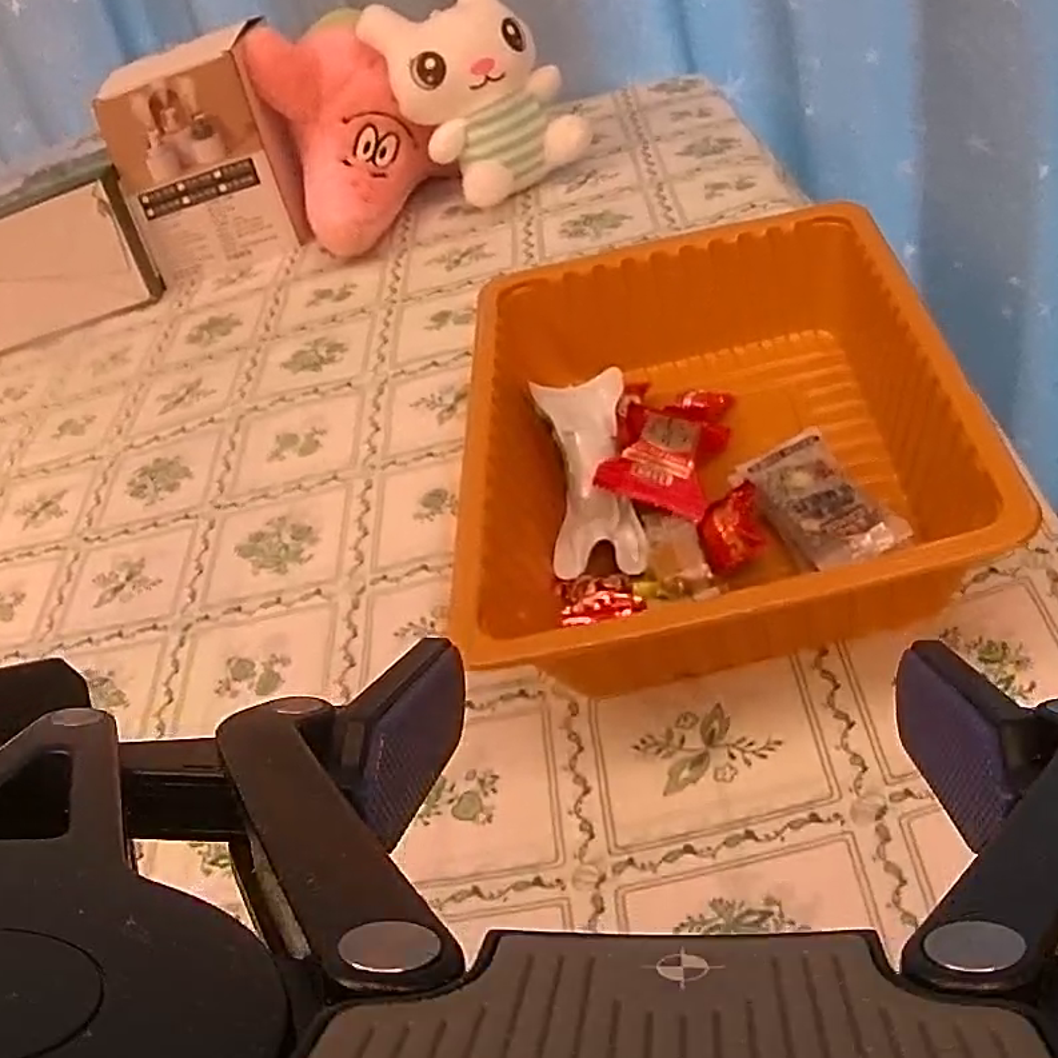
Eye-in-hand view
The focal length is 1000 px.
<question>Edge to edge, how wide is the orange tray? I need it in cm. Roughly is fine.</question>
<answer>21 cm.</answer>
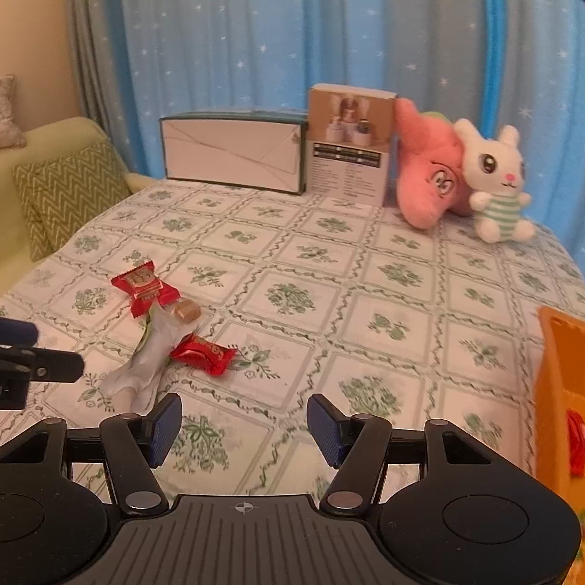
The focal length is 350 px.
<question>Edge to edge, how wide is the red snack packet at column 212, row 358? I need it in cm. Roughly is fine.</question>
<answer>2 cm.</answer>
